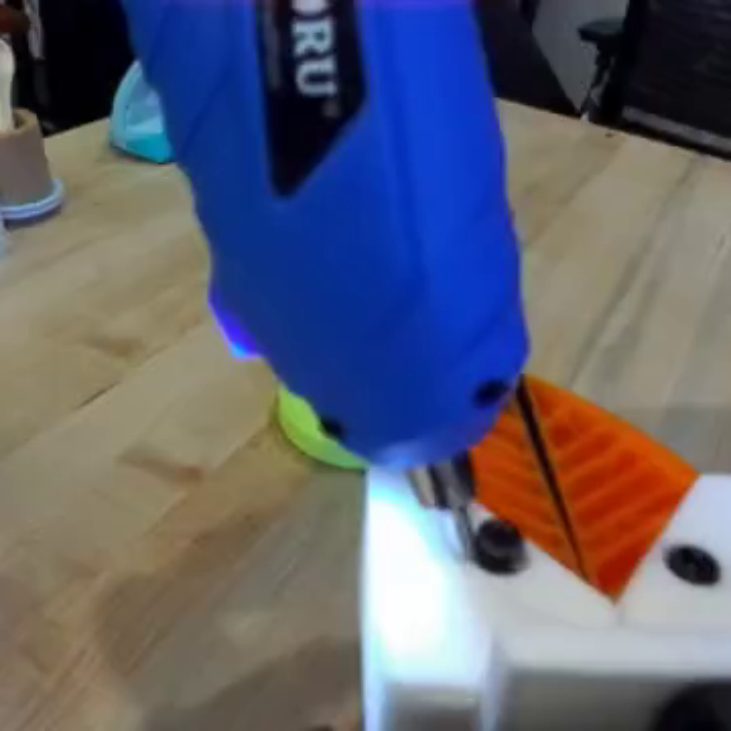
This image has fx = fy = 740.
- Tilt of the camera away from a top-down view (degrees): 53
